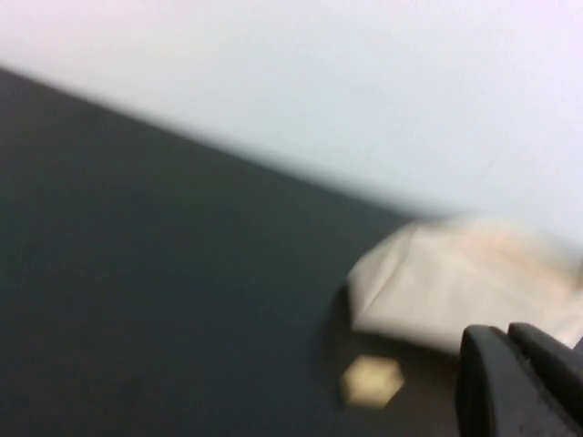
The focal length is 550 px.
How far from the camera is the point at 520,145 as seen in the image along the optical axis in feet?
2.062

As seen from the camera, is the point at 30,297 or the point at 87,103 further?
the point at 87,103

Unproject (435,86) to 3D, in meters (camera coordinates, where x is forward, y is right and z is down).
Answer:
(0.588, 0.157, -0.148)

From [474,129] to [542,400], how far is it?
0.579 m

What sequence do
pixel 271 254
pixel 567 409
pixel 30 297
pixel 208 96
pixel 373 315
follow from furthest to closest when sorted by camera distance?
pixel 208 96 > pixel 271 254 > pixel 373 315 > pixel 30 297 > pixel 567 409

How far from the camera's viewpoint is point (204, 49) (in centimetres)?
57.0

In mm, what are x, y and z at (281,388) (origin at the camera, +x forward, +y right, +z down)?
(400, -4, 118)

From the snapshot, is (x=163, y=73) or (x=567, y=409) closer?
(x=567, y=409)

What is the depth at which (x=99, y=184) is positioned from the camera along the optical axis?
48.8 centimetres

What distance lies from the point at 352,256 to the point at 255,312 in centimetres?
16.2

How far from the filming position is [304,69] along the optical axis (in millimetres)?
580

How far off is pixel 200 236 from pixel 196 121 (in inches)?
7.01

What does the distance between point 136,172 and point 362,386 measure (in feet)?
0.934

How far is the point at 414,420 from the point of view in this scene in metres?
0.424

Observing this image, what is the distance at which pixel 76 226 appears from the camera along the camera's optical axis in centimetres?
43.7

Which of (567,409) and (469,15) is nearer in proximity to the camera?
(567,409)

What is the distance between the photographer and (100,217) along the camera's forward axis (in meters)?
0.457

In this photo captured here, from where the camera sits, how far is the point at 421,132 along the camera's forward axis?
0.621 meters

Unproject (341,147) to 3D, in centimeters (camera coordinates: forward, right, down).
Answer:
(63.7, 6.2, -9.1)

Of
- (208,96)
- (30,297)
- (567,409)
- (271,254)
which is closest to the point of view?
(567,409)

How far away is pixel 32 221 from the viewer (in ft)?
1.383

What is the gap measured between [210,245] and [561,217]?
45.6 cm

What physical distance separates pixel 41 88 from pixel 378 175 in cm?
37.9
